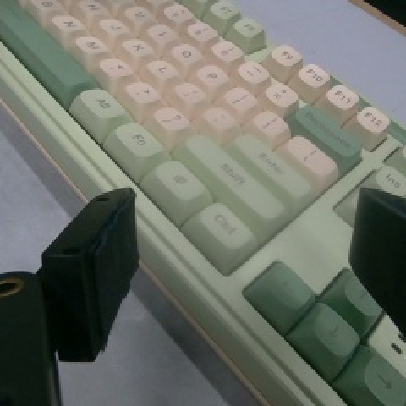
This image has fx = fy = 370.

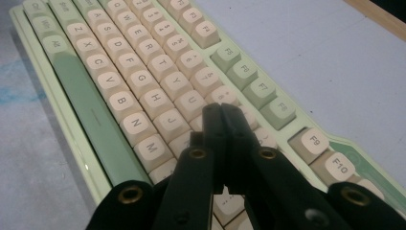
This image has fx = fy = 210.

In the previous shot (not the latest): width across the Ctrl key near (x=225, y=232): 2.2 centimetres
